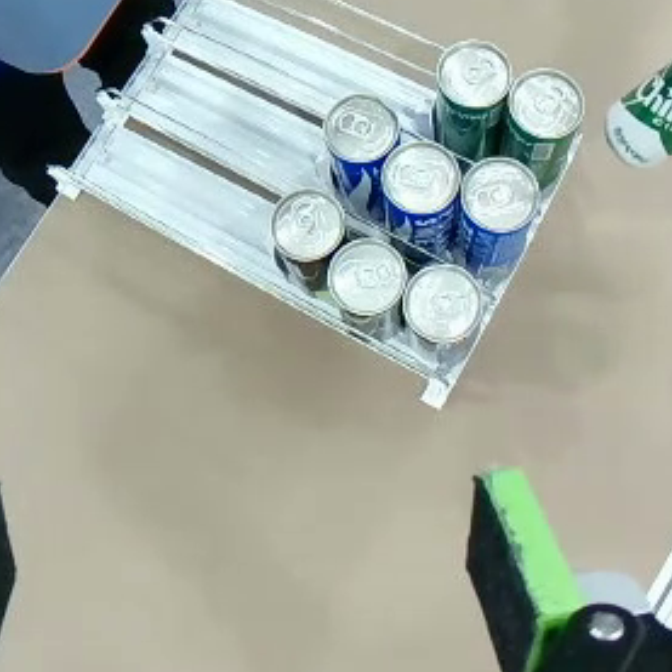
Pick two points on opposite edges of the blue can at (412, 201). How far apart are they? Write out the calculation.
Real size ≈ 4.7 cm
Opposite edges: (384, 201), (457, 201)
Apparent size = 457 - 384 = 73 px
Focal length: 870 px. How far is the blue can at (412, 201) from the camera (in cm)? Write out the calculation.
Distance from the camera = focal length · real size / apparent size = 870 · 4.7 / 73 = 56.0 cm
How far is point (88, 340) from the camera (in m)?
0.724
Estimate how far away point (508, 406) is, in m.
0.642
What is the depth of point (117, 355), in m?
0.715
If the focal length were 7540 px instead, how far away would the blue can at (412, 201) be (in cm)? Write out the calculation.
Distance from the camera = focal length · real size / apparent size = 7540 · 4.7 / 73 = 485.5 cm
